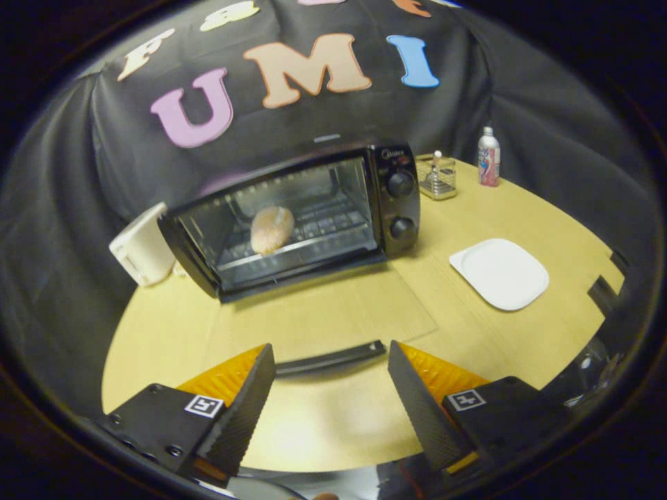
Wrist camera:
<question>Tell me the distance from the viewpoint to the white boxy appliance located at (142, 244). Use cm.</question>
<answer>It's 39.6 cm away.</answer>
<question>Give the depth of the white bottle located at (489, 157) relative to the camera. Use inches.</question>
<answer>Somewhere near 17.6 in.</answer>
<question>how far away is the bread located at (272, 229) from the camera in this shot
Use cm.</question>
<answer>About 30.3 cm from the camera.</answer>
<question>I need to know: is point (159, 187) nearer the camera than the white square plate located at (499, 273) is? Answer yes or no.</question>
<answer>no</answer>
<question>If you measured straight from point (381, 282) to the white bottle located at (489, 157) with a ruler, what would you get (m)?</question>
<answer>roughly 0.490 m</answer>
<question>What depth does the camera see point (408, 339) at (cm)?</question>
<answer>Around 24.4 cm.</answer>
